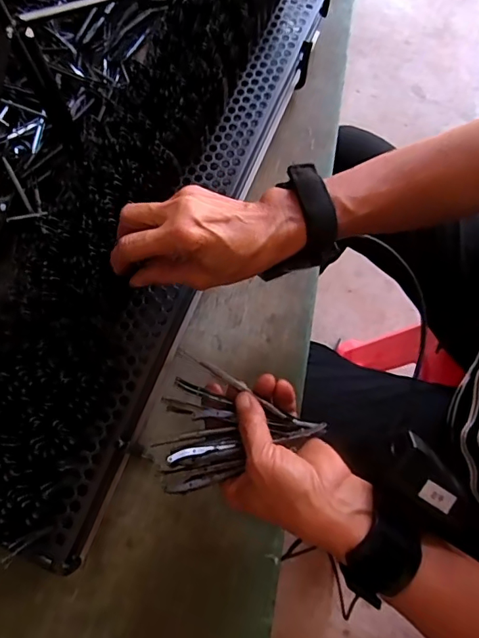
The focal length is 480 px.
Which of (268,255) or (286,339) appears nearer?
(268,255)

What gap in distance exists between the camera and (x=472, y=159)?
0.347 meters

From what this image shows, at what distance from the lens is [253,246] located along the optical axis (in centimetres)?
33.3

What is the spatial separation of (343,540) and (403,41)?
1.334m

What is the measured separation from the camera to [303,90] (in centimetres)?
53.6

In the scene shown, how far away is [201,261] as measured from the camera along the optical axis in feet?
1.069

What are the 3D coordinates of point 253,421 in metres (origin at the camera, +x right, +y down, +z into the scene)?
(0.009, 0.068, 0.342)

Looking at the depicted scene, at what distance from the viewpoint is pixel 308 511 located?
0.310m

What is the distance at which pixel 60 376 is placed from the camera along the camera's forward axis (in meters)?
0.339

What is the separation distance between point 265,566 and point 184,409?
0.156m

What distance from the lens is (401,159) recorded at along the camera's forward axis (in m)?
0.354

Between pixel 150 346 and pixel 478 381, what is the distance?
290 millimetres

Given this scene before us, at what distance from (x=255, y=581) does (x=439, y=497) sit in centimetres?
17.8

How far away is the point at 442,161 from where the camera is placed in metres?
0.346

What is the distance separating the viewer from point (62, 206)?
376 millimetres

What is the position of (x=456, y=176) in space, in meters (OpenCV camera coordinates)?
(0.159, -0.108, 0.354)

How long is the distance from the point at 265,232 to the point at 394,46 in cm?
117.7

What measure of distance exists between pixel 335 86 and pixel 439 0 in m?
1.041

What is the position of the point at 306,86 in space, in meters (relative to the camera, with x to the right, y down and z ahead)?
(0.076, -0.273, 0.538)
